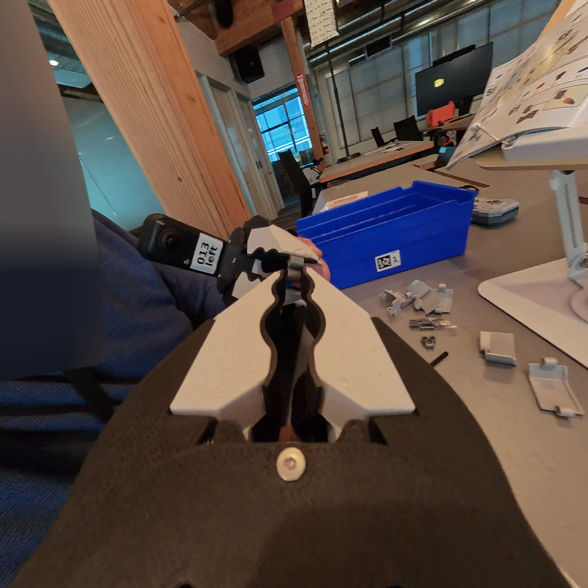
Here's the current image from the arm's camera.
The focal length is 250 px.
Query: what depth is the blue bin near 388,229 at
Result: around 0.39 m
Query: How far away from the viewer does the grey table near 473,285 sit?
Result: around 0.35 m
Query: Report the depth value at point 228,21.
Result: around 3.76 m
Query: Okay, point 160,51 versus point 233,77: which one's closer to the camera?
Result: point 160,51
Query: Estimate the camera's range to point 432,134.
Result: around 4.30 m
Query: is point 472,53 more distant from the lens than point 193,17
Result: yep
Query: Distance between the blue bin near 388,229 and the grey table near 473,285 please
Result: around 0.14 m
